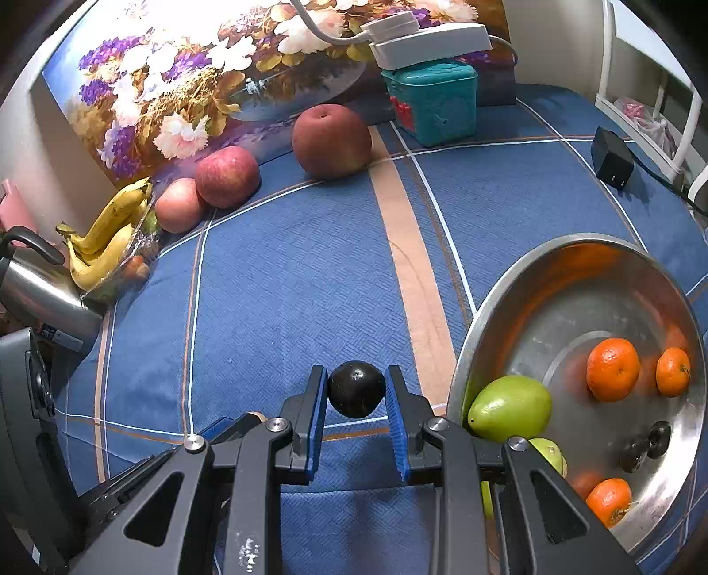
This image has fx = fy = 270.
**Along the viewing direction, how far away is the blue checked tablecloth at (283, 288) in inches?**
8.4 inches

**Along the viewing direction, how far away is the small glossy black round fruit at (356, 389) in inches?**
4.4 inches

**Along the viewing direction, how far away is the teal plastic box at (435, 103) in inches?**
7.5 inches

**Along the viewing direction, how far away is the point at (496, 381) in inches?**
4.7 inches

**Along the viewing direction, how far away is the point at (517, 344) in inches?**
5.7 inches

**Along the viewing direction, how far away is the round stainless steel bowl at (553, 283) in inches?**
5.6 inches

